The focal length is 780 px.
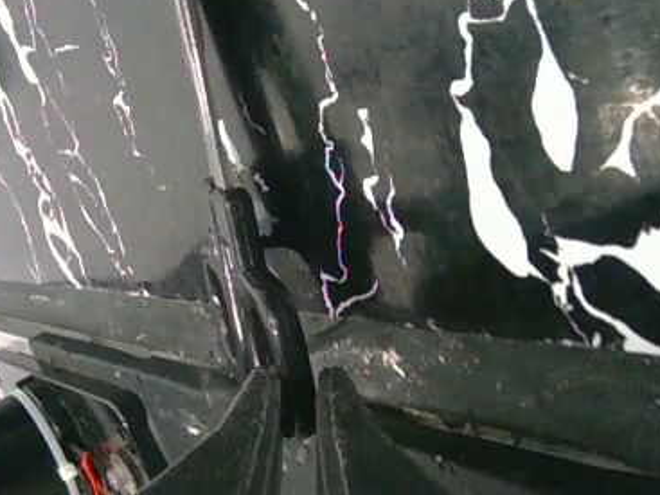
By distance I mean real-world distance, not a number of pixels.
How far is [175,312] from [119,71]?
8.3 cm

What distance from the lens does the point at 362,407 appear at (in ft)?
0.404

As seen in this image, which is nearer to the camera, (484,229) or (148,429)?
(484,229)

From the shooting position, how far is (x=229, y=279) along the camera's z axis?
0.530ft

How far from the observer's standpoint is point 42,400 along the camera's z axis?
35.0 cm

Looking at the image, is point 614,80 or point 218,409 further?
point 218,409

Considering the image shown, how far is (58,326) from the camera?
0.357m

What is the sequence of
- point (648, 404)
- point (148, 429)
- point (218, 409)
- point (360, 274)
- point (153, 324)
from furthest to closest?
point (148, 429)
point (153, 324)
point (218, 409)
point (360, 274)
point (648, 404)

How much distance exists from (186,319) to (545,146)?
15.6cm

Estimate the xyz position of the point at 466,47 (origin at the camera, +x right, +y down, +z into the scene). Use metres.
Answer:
(0.019, -0.027, 0.110)

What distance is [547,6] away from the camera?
0.098 meters

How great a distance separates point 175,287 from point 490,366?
107 mm

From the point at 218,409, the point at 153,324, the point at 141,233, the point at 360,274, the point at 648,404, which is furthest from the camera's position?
the point at 153,324

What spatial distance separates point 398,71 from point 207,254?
3.38 inches

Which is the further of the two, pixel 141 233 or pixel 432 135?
pixel 141 233

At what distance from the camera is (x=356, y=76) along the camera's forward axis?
12.9cm

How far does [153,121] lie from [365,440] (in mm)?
108

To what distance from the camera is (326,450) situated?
0.338 feet

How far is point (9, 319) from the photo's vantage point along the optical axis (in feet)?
1.375

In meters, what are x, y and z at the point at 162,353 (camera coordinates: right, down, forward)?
(-0.061, 0.039, 0.280)

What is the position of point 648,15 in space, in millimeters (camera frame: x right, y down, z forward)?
(36, -26, 89)

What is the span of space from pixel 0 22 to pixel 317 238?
5.51 inches

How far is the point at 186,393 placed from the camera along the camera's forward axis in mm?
255
